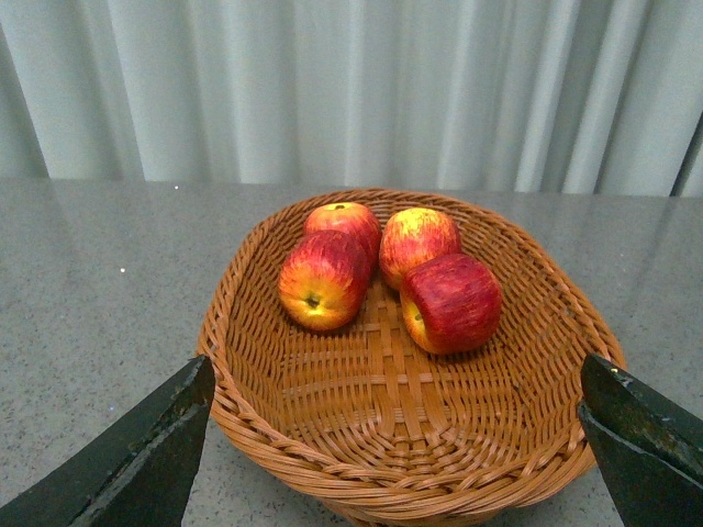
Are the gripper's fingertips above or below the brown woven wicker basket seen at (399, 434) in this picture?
above
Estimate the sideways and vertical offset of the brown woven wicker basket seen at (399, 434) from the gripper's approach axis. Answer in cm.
2.0 centimeters to the right, 14.3 centimeters down
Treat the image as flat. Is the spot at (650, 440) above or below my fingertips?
below
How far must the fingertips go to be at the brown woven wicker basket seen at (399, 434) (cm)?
17.4 centimeters
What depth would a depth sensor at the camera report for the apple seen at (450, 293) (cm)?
28.4 centimeters
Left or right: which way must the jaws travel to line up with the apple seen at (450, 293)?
right
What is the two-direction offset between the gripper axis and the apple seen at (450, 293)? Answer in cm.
5.6 centimeters to the right, 8.6 centimeters down
